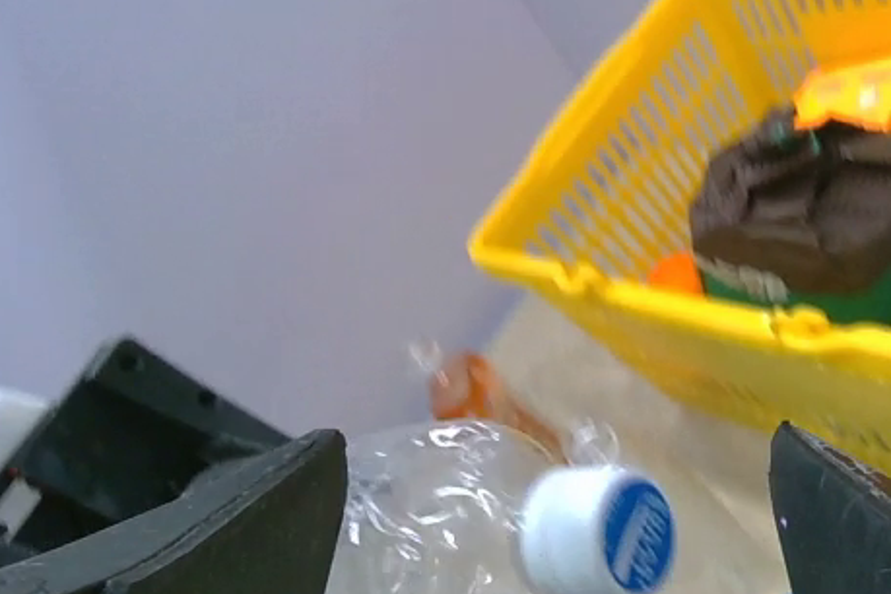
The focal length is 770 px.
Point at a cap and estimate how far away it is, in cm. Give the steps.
Pixel: (598, 525)
Endpoints: (521, 534), (674, 534)
Size in the image = 674 - 521 = 153 px
Physical size ≈ 3.4 cm
Depth = focal length * physical size / size in the image = 770 * 3.4 / 153 = 17.1 cm
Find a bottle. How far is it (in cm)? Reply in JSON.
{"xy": [470, 528], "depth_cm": 17.8}
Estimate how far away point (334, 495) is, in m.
0.142
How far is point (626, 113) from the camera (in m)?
0.603
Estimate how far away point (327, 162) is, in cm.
79.2
